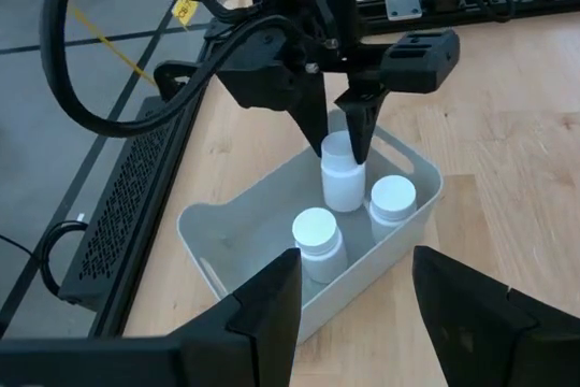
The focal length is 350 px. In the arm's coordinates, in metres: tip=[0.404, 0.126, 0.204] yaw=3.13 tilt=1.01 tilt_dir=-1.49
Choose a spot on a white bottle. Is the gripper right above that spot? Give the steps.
White bottle: pixel (392, 194)
Spot straight below the gripper: (375, 381)
Offset right in the image ≈ 0.027 m
Offset up in the image ≈ 0.121 m
Image right, in the arm's axes = (cos(yaw), sin(yaw)) = (cos(3.13), sin(3.13)) = (-1.000, 0.012)
Image up, in the arm's axes = (-sin(yaw), cos(yaw)) = (-0.012, -1.000)
Move = offset right * image right + offset up * image up = 0.027 * (-1.000, 0.012) + 0.121 * (-0.012, -1.000) = (-0.028, -0.121) m
New position = tip + move = (0.404, 0.126) + (-0.028, -0.121) = (0.376, 0.005) m
Length of the move = sqrt((-0.028)^2 + (-0.121)^2) = 0.124 m
Lined up (within 0.02 m)? 0.124 >= 0.02, so no
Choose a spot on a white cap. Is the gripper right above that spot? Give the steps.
White cap: pixel (314, 227)
Spot straight below the gripper: (375, 381)
Offset right in the image ≈ -0.037 m
Offset up in the image ≈ 0.097 m
Image right, in the arm's axes = (cos(yaw), sin(yaw)) = (cos(3.13), sin(3.13)) = (-1.000, 0.012)
Image up, in the arm's axes = (-sin(yaw), cos(yaw)) = (-0.012, -1.000)
Move = offset right * image right + offset up * image up = -0.037 * (-1.000, 0.012) + 0.097 * (-0.012, -1.000) = (0.036, -0.097) m
New position = tip + move = (0.404, 0.126) + (0.036, -0.097) = (0.440, 0.029) m
Length of the move = sqrt(0.036^2 + (-0.097)^2) = 0.103 m
Lined up (within 0.02 m)? 0.103 >= 0.02, so no
